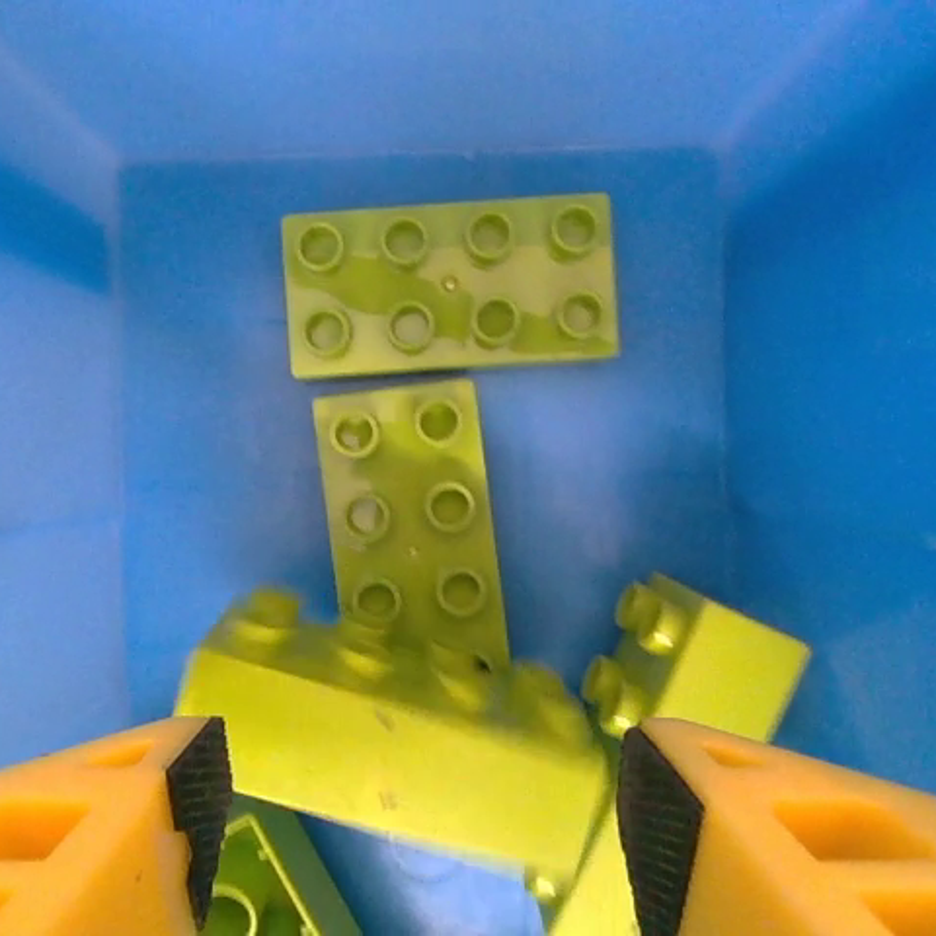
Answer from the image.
**Moving the bright blue rectangular plastic bin @ <57, 443> away from the photo's centre by pulling: which side is the puller on, left or right?
A) right
B) left**
B) left

**If the hand sits mid-frame, which side of it, right or left, has more room to spare because of the bright blue rectangular plastic bin @ <57, 443>?
A) left
B) right**
B) right

